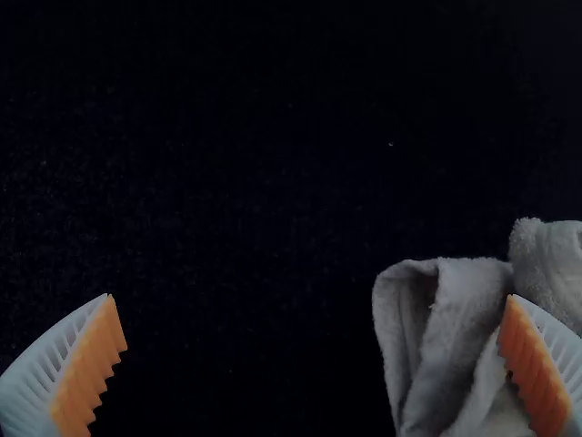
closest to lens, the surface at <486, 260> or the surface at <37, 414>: The surface at <37, 414>
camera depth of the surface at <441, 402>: 181 mm
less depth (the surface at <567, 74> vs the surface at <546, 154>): The surface at <546, 154>
